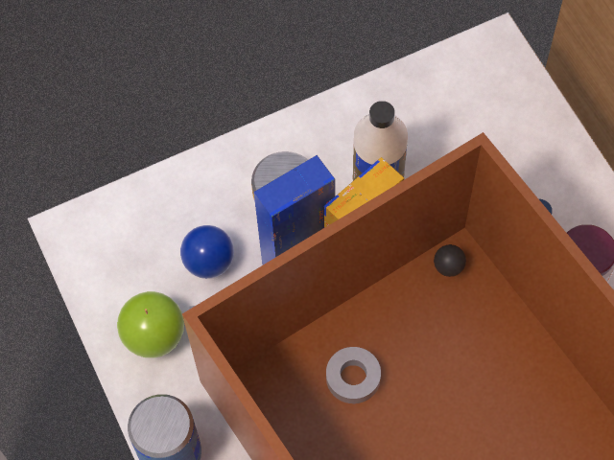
Operator: Can you measure the can located at (x=163, y=429) to the box located at (x=293, y=207)? Roughly is fine. Say it as you would aloud.
Robot: Twenty-nine centimetres.
Operator: Can you tell how far point (x=413, y=165) is from the camera? Roughly is fine. Say it as you would aloud.
Robot: One hundred eighty-one centimetres.
Operator: At what distance from the camera does the box located at (x=293, y=207) appear? Roughly is fine. Say it as you would aloud.
Robot: One hundred fifty-six centimetres.
Operator: Is point (x=221, y=178) or the can located at (x=163, y=429) the nearer one?
Robot: The can located at (x=163, y=429).
Operator: the depth at the ball located at (x=206, y=251)? Roughly is fine. Say it as you would aloud.
Robot: One hundred sixty-nine centimetres.
Operator: How far from point (x=413, y=165) is the ball located at (x=206, y=251)? Roughly is fine. Say it as you would aloud.
Robot: Thirty-one centimetres.
Operator: Are the camera and point (x=581, y=292) separated by more than 350 centimetres?
Robot: No.
